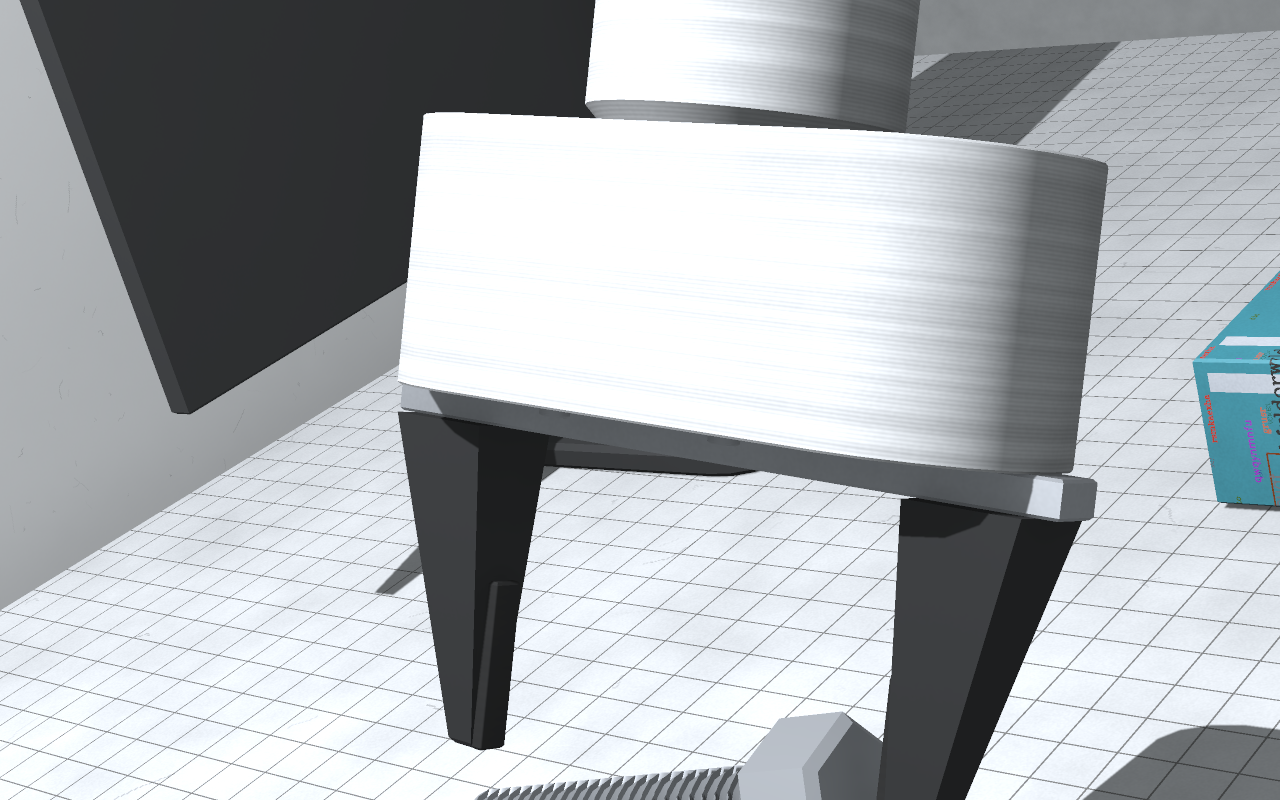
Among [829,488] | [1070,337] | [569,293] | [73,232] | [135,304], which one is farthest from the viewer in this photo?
[73,232]

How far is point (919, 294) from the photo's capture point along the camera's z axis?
0.967 ft

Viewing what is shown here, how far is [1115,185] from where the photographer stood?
910 mm

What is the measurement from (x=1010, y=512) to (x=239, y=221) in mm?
386

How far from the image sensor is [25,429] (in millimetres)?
800

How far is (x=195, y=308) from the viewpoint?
630 mm

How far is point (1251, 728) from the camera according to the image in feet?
1.694

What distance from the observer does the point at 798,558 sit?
663 millimetres

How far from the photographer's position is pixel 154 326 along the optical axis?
0.620 metres

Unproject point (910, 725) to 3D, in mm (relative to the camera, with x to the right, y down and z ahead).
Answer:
(40, 48, 313)

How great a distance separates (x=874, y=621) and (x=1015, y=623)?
1.007 feet

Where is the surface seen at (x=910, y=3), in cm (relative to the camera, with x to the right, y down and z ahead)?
(4.2, -6.1, 33.0)

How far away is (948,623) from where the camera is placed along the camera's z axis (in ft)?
1.007

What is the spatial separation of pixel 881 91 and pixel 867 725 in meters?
0.273

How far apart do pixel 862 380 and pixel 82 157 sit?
367 millimetres

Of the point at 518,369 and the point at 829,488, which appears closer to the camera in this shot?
the point at 518,369

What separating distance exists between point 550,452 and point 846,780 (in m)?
0.463

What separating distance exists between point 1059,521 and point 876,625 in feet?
1.034

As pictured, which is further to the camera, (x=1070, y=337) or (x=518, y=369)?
(x=518, y=369)

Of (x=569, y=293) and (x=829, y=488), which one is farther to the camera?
(x=829, y=488)

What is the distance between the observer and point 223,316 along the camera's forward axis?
63.8 cm

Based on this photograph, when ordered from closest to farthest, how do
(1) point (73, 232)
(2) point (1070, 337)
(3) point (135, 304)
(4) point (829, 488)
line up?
(2) point (1070, 337)
(3) point (135, 304)
(4) point (829, 488)
(1) point (73, 232)

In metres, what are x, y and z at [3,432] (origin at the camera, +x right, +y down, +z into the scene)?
(-0.236, 0.012, 0.793)
